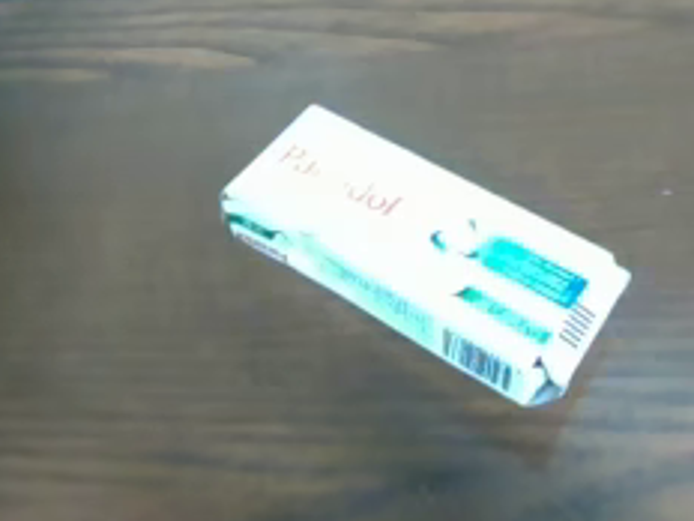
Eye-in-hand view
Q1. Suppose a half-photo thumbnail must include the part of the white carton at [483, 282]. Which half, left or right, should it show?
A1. right

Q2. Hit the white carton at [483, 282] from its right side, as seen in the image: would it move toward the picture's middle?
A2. yes

